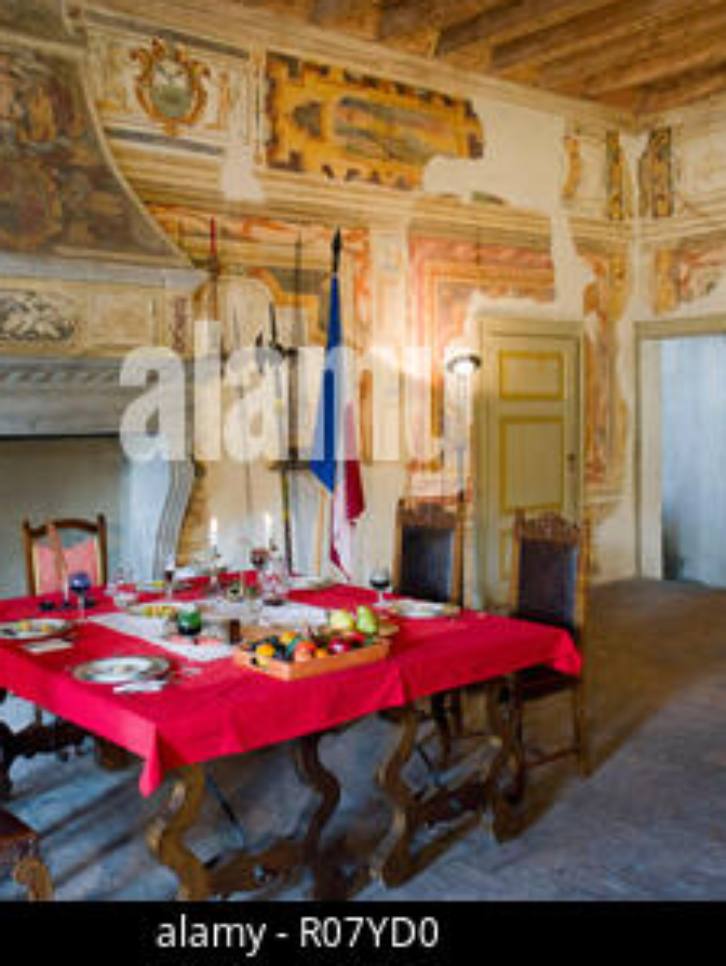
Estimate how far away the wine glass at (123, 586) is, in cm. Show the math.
Opposite edges: (119, 564), (128, 609)
Physical size: about 17.7 cm
Size in the image = sqrt((128 - 119)^2 + (609 - 564)^2) = 46 px
Focal length: about 950 px
Depth = focal length * physical size / size in the image = 950 * 17.7 / 46 = 365.5 cm
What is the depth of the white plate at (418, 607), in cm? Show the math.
Opposite edges: (388, 606), (457, 612)
Physical size: about 24.8 cm
Size in the image = sqrt((457 - 388)^2 + (612 - 606)^2) = 69 px
Depth = focal length * physical size / size in the image = 950 * 24.8 / 69 = 341.4 cm
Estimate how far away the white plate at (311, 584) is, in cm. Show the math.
Opposite edges: (288, 583), (334, 583)
Physical size: about 18.4 cm
Size in the image = 334 - 288 = 46 px
Depth = focal length * physical size / size in the image = 950 * 18.4 / 46 = 380.0 cm
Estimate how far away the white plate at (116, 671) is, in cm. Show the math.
Opposite edges: (73, 675), (173, 666)
Physical size: about 28.0 cm
Size in the image = sqrt((173 - 73)^2 + (675 - 666)^2) = 100 px
Depth = focal length * physical size / size in the image = 950 * 28.0 / 100 = 266.0 cm
